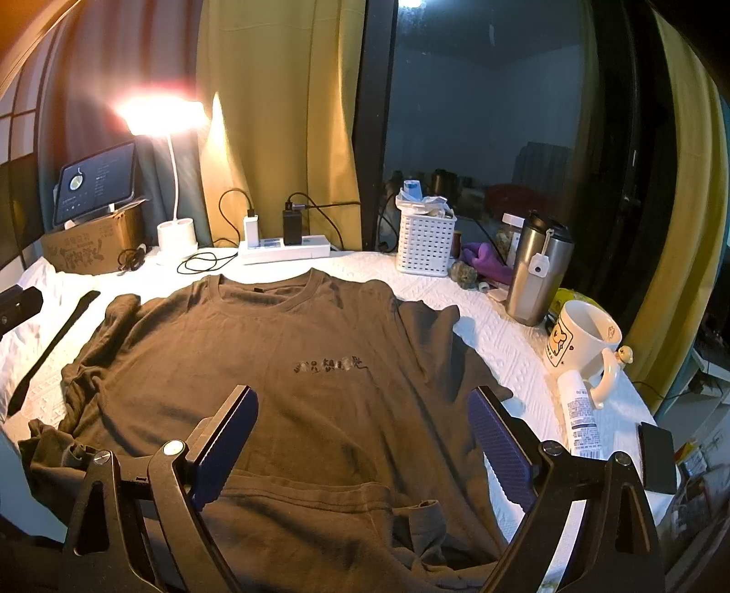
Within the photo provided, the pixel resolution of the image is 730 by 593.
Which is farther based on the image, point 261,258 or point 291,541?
point 261,258

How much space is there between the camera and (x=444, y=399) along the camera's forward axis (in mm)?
269

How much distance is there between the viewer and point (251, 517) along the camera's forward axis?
150mm

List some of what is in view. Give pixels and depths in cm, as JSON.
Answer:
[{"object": "steel travel tumbler", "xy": [539, 274], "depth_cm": 33.1}, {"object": "white bear-print ceramic mug", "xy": [582, 347], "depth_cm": 25.6}]

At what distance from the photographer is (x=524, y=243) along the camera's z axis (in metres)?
0.348

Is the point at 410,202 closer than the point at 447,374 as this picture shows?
No

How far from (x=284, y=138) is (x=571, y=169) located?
780 mm

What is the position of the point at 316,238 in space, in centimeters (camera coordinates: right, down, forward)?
(-9.8, -16.0, 58.8)

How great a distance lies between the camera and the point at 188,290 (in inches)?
15.16

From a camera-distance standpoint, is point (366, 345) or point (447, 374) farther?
point (366, 345)

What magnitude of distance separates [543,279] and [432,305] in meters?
0.178

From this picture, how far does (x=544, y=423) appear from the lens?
242 millimetres

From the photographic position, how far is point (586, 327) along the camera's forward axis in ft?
1.006

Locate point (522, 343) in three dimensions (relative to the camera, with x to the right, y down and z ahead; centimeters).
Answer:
(23.2, 4.4, 35.8)

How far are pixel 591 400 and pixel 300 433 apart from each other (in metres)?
0.317

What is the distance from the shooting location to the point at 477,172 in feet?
1.849

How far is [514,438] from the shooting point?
0.070 meters

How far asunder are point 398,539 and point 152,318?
401mm
